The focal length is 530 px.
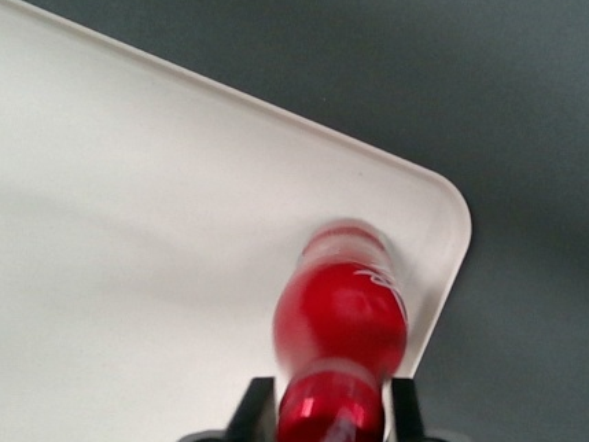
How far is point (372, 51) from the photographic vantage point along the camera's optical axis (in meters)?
0.307

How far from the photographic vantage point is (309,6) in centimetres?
31.0

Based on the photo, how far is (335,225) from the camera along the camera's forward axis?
1.023 feet

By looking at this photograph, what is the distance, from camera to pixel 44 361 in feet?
1.083

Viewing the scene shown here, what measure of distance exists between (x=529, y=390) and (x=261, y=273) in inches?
7.00

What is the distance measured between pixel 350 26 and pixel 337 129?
61 mm

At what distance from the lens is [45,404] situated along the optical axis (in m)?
0.331

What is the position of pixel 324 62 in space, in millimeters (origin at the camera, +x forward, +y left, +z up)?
(310, -18, 93)

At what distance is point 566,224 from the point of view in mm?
301

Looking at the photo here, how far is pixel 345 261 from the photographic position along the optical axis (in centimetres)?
17.1

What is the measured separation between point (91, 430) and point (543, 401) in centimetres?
27.4

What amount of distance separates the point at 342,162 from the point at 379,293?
164 mm

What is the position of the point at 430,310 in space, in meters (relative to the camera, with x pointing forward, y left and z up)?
(0.310, -0.082, -0.054)

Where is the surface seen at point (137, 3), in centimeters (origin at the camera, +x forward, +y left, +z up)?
(31.8, 9.0, 12.6)

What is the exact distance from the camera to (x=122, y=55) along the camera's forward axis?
12.59 inches

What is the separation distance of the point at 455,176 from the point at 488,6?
0.335ft

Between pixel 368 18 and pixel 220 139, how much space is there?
112mm

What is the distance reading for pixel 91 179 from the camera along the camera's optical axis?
1.063ft
